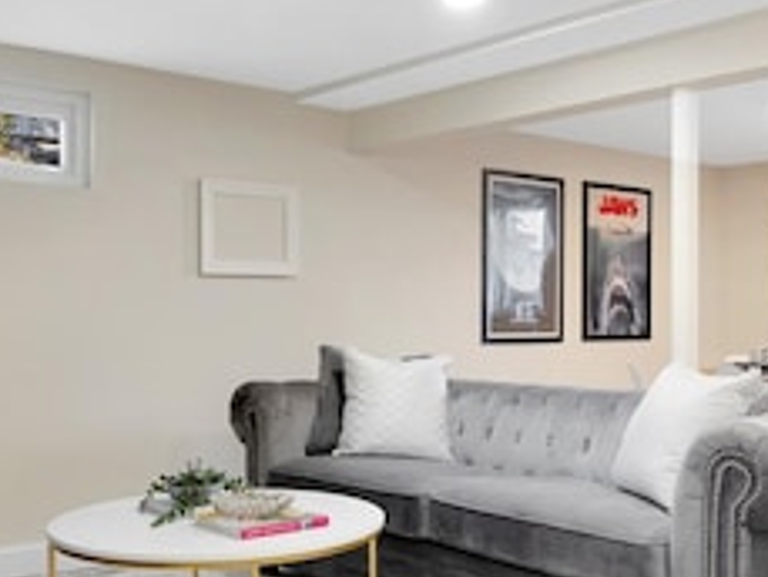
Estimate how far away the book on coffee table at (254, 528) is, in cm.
290.2
